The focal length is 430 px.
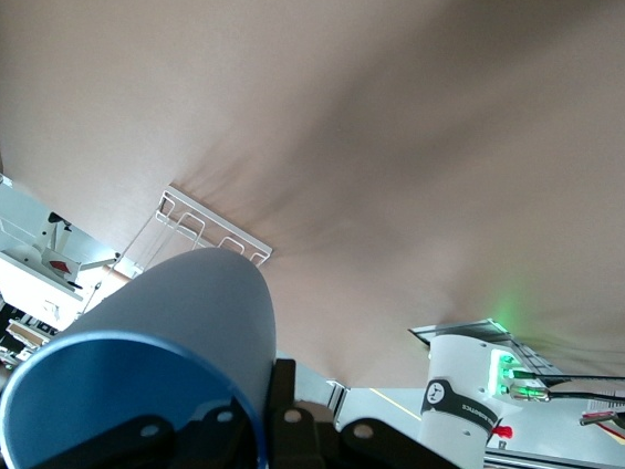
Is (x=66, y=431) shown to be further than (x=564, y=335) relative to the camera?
No

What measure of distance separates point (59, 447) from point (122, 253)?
1.14m

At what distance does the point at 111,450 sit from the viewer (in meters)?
0.10

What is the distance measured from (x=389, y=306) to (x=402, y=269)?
14.9 cm

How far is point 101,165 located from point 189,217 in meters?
0.20

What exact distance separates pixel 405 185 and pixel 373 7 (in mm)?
226

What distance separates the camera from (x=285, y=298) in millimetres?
987

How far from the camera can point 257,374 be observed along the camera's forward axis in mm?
129

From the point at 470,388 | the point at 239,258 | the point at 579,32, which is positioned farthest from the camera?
the point at 470,388

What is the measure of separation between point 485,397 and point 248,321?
70.9 centimetres

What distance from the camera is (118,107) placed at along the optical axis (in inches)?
25.32

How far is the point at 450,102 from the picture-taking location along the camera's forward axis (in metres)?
0.42

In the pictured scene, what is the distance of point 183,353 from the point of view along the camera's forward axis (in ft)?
0.35

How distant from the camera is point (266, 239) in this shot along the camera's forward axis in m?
0.80

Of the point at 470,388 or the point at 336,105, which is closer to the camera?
the point at 336,105

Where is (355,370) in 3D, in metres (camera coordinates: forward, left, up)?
(1.203, -0.120, -0.378)

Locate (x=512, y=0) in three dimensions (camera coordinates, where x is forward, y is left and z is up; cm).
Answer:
(33.2, -15.6, 18.2)

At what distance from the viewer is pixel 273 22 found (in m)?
0.42

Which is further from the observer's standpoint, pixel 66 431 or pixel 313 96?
pixel 313 96

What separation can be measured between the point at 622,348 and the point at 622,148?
0.39 meters

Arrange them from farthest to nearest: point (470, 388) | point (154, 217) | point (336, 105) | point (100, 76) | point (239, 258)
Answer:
point (154, 217), point (470, 388), point (100, 76), point (336, 105), point (239, 258)

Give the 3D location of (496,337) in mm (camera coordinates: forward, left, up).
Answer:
(760, -322, -182)

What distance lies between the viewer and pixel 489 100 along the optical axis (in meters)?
0.41
